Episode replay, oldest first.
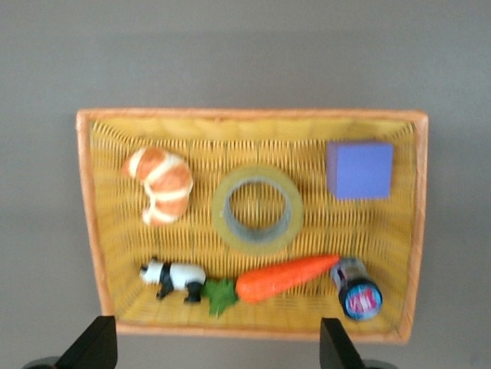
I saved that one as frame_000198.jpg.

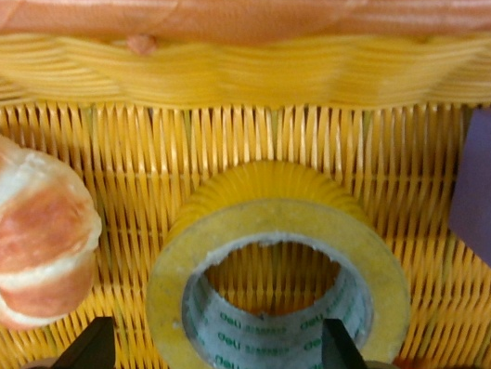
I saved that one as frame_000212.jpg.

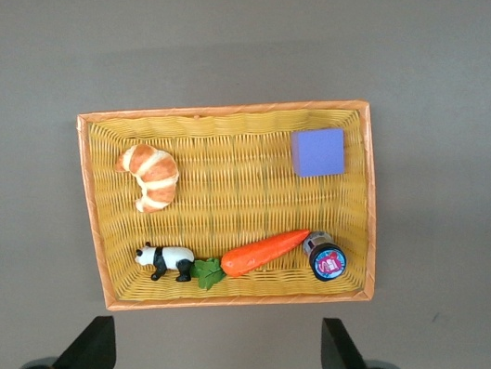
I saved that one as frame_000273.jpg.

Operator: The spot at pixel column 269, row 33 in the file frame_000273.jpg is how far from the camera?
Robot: 0.534 metres.
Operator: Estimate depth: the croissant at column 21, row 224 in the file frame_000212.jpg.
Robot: 0.137 metres.
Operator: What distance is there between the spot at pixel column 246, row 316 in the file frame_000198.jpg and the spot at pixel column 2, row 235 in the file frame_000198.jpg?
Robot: 0.370 metres.
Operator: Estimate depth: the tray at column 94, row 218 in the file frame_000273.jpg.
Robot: 0.498 metres.
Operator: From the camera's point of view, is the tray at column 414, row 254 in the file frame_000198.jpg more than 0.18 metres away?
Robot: Yes.
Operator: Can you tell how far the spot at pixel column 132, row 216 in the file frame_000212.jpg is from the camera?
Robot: 0.186 metres.
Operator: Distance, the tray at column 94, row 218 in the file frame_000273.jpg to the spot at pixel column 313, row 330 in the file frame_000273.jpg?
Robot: 0.392 metres.
